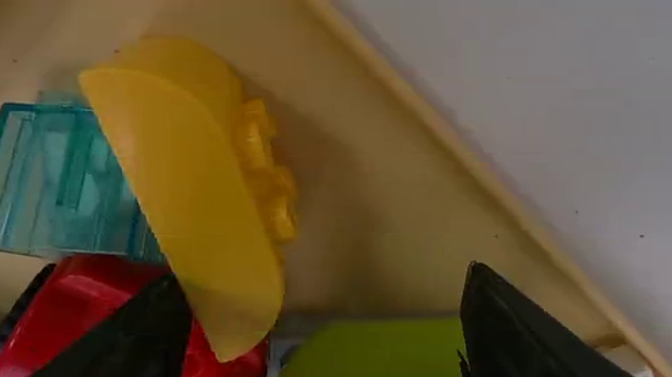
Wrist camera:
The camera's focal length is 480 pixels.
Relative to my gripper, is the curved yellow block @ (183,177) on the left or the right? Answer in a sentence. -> I'm going with left.
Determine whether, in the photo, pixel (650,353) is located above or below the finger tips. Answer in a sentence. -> Pixel (650,353) appears below the finger tips in the photo.
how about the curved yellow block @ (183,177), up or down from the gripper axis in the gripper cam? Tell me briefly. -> Up.
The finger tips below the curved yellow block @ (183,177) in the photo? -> Yes.
